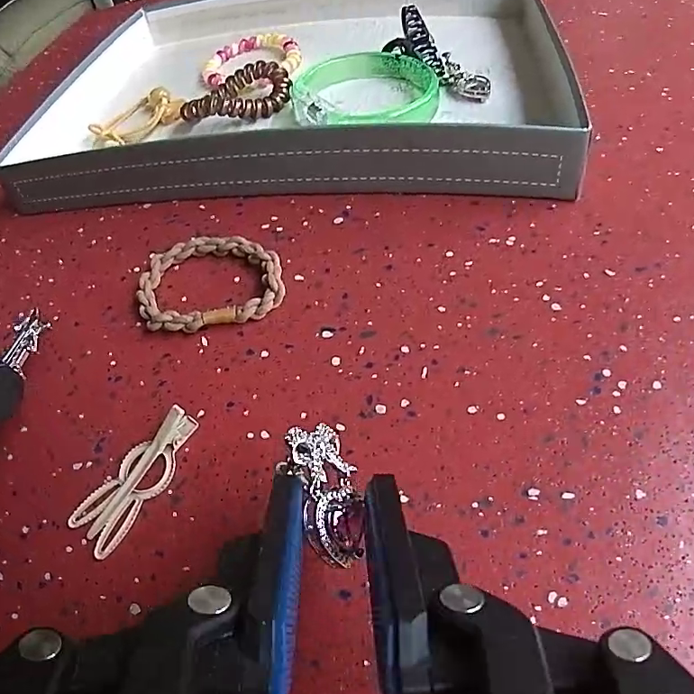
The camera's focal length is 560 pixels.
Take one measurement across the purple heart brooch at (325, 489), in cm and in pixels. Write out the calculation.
Actual size ≈ 3.6 cm
Endpoints: (300, 427), (355, 561)
Size in the image = √((355 - 300)² + (561 - 427)²) = 145 px
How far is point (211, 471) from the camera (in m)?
0.169
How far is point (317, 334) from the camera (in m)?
0.192
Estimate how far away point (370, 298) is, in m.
0.198
